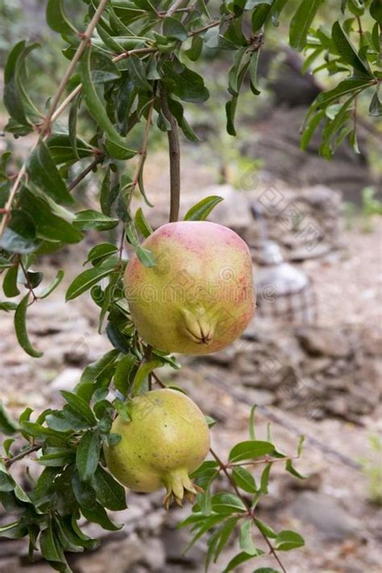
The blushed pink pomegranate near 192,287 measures 3.5 inches across.
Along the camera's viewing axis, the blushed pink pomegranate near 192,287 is 28.9 inches out.
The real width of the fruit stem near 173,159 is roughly 0.3 inches.
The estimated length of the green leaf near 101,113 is 2.6 inches.
